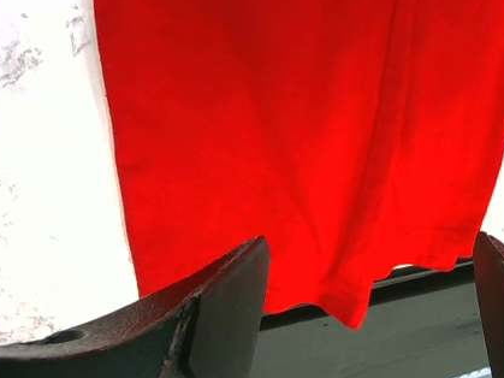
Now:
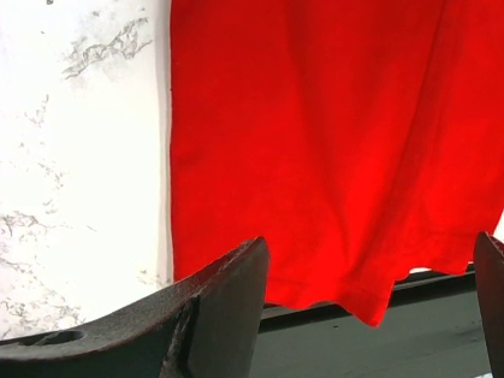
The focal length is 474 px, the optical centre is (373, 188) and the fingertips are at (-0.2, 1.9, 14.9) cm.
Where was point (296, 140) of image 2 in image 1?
[250, 141]
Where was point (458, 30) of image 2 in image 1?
[421, 12]
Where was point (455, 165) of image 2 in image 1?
[432, 156]
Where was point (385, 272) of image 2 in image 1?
[362, 272]
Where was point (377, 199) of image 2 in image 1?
[345, 197]
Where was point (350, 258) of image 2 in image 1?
[325, 259]
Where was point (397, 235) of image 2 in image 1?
[371, 234]
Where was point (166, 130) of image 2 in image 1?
[110, 137]
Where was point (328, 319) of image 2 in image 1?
[317, 318]
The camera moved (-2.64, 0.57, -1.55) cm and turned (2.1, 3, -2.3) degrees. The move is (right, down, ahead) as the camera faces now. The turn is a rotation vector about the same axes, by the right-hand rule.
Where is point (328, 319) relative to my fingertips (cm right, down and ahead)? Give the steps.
In image 1: (317, 318)
Lens distortion: small
With the camera's turn undone = (317, 318) rotated by (-2.1, -3, 2.3) degrees = (285, 335)
Disparity in x = 285 - 328 = -43 px
Pixels from centre = 285 - 373 = -88 px
Depth = (focal length * move right - pixels from centre * move ahead) / disparity = (474 * (-2.64) - (-88) * (-1.55)) / (-43) = (-1251.36 - 136.4) / (-43) = -1387.76 / (-43) = 32.3 cm
Right of the camera = (x - centre x) * depth / focal length = (328 - 373) * 32.3 / 474 = -3.1 cm
Down from the camera = (y - centre y) * depth / focal length = (319 - 188) * 32.3 / 474 = 8.9 cm
From the fingertips = (right, down, depth) - fingertips = (-3.1, 8.9, 32.3) - (-0.2, 1.9, 14.9) = (-2.9, 7.0, 17.4) cm
Is that point where the fingertips would close? no
